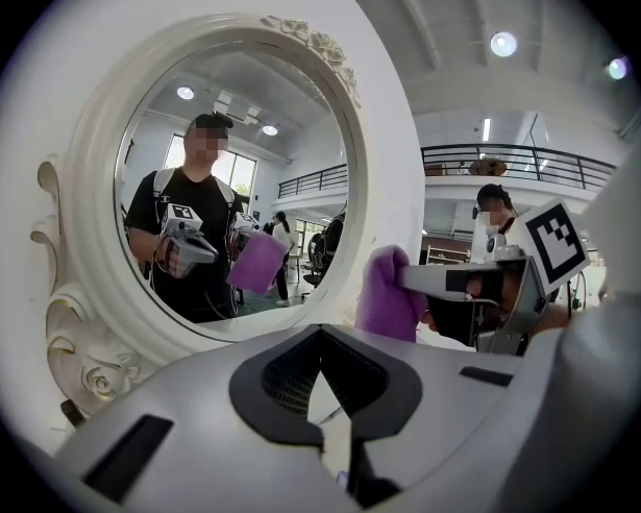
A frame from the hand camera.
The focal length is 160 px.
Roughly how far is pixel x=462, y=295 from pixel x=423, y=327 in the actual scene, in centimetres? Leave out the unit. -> 87.0
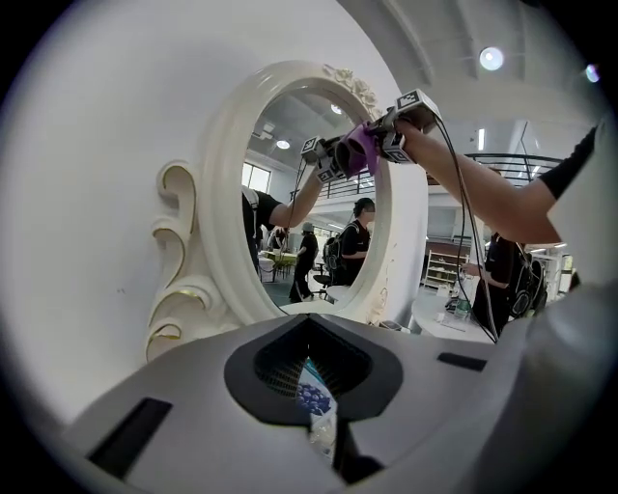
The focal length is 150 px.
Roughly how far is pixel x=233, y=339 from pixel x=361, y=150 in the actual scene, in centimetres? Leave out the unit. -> 46.0
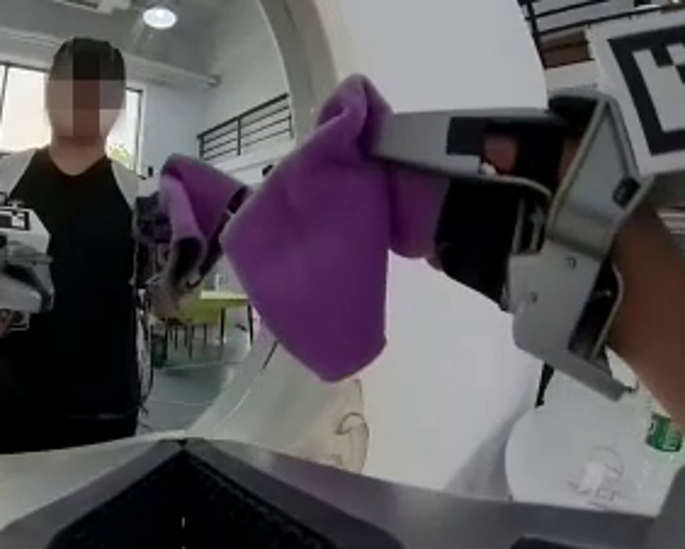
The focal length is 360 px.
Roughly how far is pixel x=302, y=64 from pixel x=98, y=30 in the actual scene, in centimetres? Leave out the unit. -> 634.9
